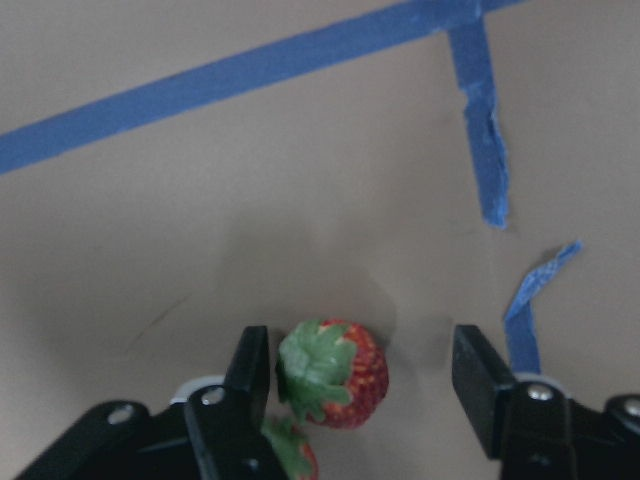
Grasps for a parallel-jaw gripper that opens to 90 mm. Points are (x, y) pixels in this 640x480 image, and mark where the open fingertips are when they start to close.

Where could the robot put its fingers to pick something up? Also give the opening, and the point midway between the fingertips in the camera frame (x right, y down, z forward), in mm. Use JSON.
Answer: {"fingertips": [[223, 342], [436, 365]], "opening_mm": 68, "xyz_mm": [1, 37, 148]}

